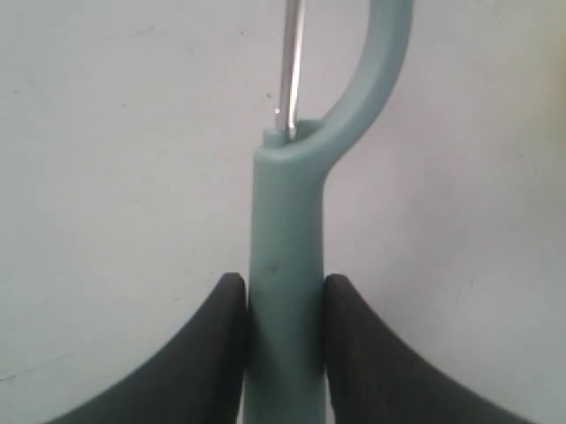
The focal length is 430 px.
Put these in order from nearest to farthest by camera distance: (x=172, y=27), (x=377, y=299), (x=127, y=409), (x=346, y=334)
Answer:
(x=127, y=409)
(x=346, y=334)
(x=172, y=27)
(x=377, y=299)

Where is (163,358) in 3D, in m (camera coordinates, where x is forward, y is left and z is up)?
(0.079, 0.021, -0.030)

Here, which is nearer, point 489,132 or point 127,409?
point 127,409

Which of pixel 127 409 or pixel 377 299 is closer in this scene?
pixel 127 409

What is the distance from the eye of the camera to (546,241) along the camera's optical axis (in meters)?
0.174

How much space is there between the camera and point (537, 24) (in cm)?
14.3

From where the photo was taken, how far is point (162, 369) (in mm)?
75

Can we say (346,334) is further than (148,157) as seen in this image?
No

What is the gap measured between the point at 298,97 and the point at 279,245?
5.8 cm

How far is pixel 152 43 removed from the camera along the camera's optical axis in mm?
127

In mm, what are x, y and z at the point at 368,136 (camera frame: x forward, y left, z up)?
(147, -29, 19)

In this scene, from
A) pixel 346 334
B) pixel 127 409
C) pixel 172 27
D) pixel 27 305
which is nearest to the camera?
pixel 127 409

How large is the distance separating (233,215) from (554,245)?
129 mm

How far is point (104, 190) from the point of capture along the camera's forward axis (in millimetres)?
139

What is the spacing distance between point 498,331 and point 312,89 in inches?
5.15

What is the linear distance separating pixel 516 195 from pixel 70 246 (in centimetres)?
15.9

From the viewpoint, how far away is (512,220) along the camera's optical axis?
168mm

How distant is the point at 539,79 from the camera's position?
150mm

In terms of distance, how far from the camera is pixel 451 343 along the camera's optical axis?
183 millimetres

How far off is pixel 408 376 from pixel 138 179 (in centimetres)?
10.2

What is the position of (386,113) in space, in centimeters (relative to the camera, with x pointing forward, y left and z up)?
(14.6, -3.5, 2.7)

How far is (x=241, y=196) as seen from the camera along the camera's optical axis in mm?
147

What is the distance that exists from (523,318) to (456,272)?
0.042 metres
